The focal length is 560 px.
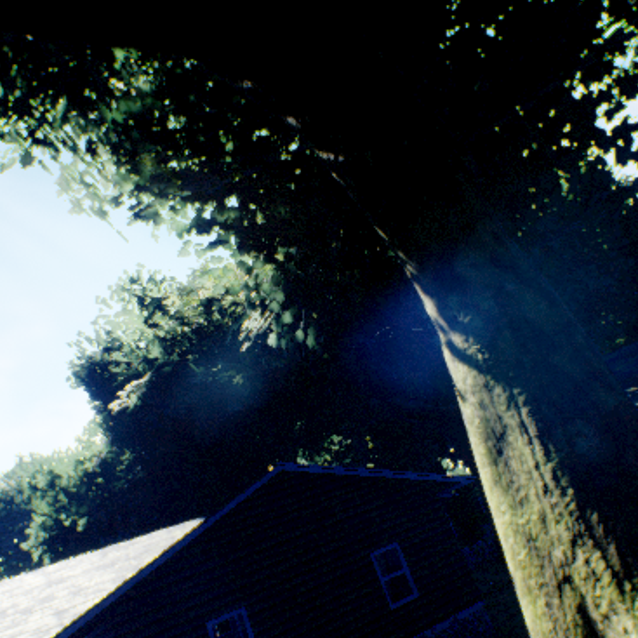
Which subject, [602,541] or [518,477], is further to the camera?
[518,477]

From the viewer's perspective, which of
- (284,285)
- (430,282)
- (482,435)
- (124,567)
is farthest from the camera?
(284,285)

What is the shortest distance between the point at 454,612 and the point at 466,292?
37.7ft

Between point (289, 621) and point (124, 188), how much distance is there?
14514mm

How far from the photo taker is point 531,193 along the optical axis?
2002 cm

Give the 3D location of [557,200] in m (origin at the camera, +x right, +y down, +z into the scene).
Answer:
(7.78, -3.79, 18.52)

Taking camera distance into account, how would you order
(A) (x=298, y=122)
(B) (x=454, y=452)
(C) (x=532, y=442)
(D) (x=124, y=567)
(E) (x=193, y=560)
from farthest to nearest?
(B) (x=454, y=452), (D) (x=124, y=567), (E) (x=193, y=560), (A) (x=298, y=122), (C) (x=532, y=442)

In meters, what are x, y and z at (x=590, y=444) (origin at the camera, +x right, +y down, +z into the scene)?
(3.70, 1.73, 7.51)

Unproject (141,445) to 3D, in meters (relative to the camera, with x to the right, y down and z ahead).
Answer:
(-9.10, 6.58, 28.09)

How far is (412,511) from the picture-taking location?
17.0 meters

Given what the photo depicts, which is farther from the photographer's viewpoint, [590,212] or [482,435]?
[590,212]

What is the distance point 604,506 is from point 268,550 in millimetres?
9908

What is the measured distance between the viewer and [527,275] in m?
8.98

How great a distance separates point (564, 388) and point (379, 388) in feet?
64.1

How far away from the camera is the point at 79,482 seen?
29.6 metres

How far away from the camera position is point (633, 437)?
7.82 m

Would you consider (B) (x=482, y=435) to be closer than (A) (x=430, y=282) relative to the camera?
Yes

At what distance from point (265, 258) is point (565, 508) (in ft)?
38.0

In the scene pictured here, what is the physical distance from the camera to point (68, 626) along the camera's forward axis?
38.0 ft

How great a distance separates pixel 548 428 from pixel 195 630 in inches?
398

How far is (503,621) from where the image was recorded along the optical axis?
17.7 m

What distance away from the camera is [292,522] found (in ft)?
50.3

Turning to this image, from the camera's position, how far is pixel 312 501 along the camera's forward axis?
52.1 feet
